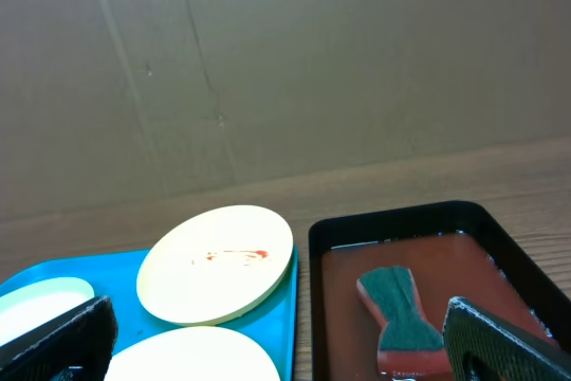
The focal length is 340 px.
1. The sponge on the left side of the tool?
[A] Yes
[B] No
B
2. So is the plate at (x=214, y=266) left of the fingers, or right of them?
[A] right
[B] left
B
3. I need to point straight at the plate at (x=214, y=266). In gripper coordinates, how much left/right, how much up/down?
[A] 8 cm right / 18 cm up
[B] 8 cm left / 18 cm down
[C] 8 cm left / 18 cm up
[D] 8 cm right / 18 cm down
B
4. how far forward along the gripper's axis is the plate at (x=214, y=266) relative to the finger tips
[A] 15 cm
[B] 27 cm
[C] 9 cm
B
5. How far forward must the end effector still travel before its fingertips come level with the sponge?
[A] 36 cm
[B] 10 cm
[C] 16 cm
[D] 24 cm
B
